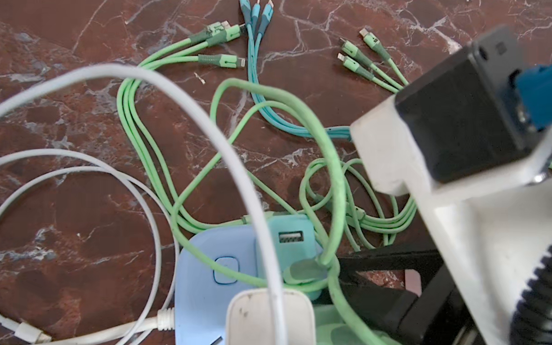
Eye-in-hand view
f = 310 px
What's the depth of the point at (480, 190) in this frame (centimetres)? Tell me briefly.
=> In camera coordinates, the point at (480, 190) has a depth of 8.5 centimetres.
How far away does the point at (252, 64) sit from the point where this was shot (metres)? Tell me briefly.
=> Measured from the camera, the point at (252, 64) is 0.270 metres away.
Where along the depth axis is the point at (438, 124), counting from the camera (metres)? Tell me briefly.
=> The point at (438, 124) lies at roughly 0.089 metres from the camera.
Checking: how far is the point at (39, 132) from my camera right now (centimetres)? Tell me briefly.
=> The point at (39, 132) sits 21.3 centimetres from the camera.
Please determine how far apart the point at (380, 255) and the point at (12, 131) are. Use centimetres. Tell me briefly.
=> The Euclidean distance from the point at (380, 255) to the point at (12, 131) measures 25.0 centimetres.
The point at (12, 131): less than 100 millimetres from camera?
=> nope
